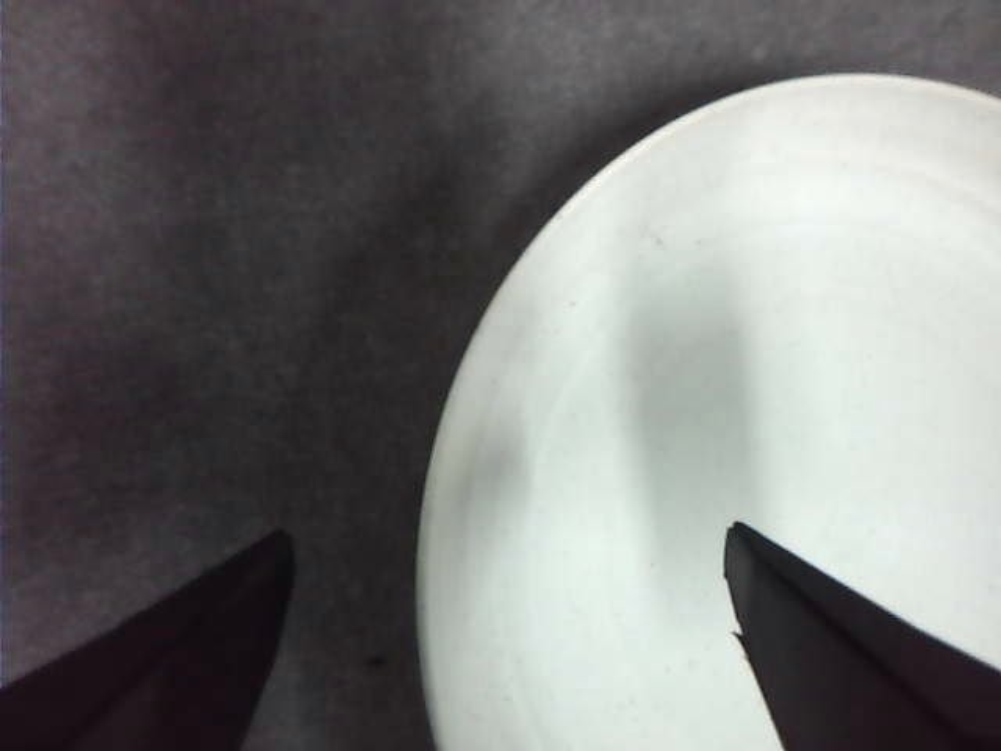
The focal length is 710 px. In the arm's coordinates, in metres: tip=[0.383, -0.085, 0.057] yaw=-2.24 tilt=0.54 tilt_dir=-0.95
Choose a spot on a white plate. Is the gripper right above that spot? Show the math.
White plate: at (748, 332)
Going straight down, the gripper lands at: (503, 540)
Offset right in the picture ≈ 0.059 m
Offset up in the picture ≈ 0.045 m
Picture right, in the arm's axes = (cos(yaw), sin(yaw)) = (cos(-2.24), sin(-2.24)) = (-0.620, -0.784)
Picture up, in the arm's axes = (-sin(yaw), cos(yaw)) = (0.784, -0.620)
Move = offset right × picture right + offset up × picture up = 0.059 × (-0.620, -0.784) + 0.045 × (0.784, -0.620) = (-0.001, -0.074) m
Target = tip + move = (0.383, -0.085) + (-0.001, -0.074) = (0.382, -0.159) m
Distance to move = √((-0.001)² + (-0.074)²) = 0.074 m
Lined up (within 0.02 m)? 0.074 ≥ 0.02, so no
